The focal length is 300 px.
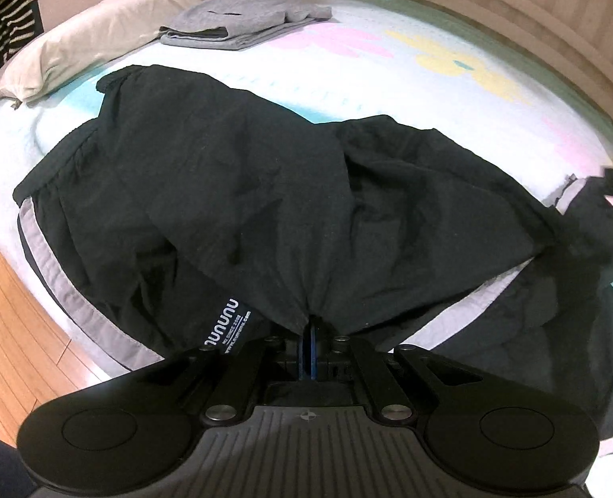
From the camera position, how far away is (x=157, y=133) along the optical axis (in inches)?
7.35

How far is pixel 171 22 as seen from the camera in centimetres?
38.9

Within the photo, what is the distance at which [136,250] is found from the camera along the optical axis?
0.519ft

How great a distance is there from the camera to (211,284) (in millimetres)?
149

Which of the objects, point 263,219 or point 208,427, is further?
point 263,219

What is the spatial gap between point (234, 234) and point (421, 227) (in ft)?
0.36

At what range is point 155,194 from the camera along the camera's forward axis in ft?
0.56

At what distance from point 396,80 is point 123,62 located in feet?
1.41

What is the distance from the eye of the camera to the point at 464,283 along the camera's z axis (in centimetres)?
15.6

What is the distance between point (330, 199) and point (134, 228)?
121mm

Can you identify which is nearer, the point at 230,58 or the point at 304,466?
the point at 304,466

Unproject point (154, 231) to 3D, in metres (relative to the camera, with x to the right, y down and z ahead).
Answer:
(-0.090, -0.011, 0.163)

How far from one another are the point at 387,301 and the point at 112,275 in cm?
15.7

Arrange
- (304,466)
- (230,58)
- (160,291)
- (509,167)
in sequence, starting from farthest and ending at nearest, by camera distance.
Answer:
(230,58)
(509,167)
(160,291)
(304,466)

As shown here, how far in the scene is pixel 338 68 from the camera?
37.5 cm

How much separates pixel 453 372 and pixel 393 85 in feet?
1.32

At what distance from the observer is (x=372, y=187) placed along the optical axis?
0.628 feet

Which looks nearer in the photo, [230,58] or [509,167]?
[509,167]

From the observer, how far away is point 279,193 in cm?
17.6

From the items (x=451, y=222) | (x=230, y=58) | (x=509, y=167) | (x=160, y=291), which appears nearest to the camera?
(x=160, y=291)

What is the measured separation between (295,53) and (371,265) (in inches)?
15.43

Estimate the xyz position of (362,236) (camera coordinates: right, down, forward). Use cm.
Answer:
(3.2, -0.7, 17.0)

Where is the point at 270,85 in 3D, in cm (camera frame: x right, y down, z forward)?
(-4.4, -19.8, 32.6)
